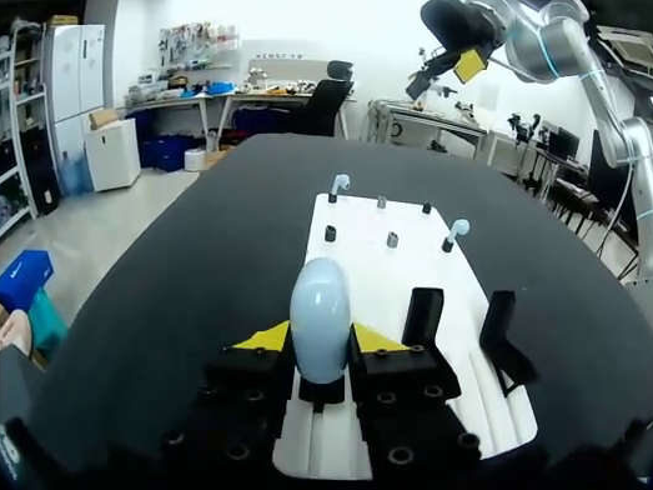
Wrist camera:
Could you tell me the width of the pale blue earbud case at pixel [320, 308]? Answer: Around 2.3cm.
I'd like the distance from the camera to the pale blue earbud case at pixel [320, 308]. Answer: Around 9.4cm.
